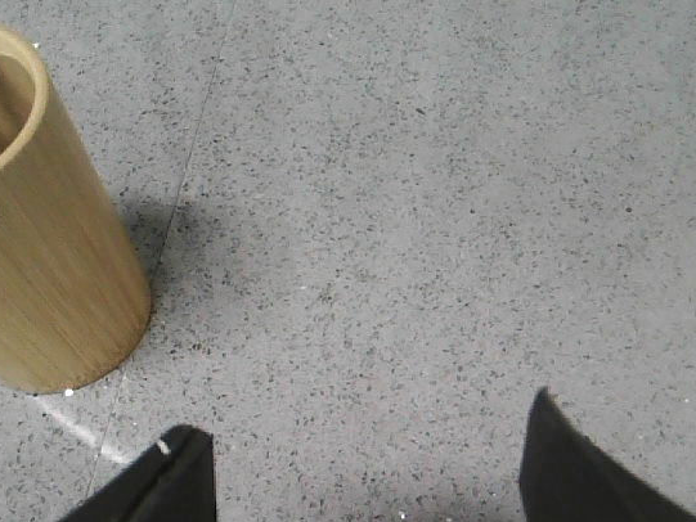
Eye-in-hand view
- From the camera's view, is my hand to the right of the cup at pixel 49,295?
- yes
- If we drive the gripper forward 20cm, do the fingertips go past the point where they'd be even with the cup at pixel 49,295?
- yes
